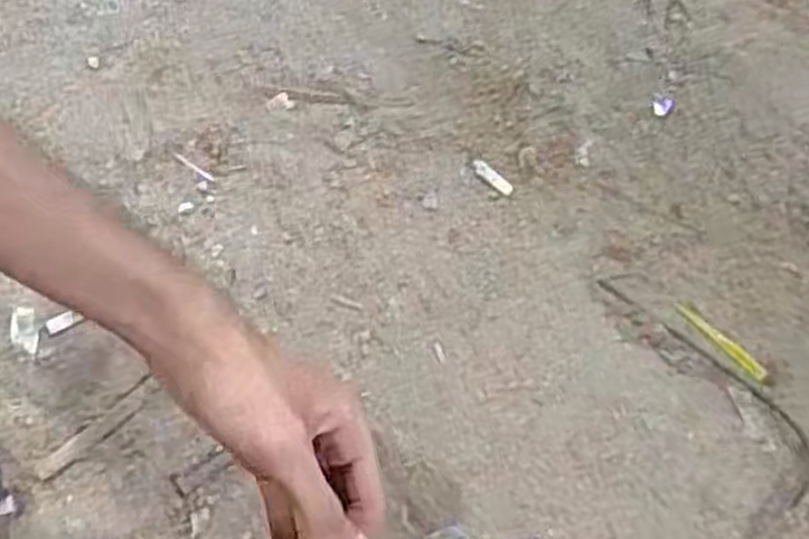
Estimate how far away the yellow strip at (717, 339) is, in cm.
57.7
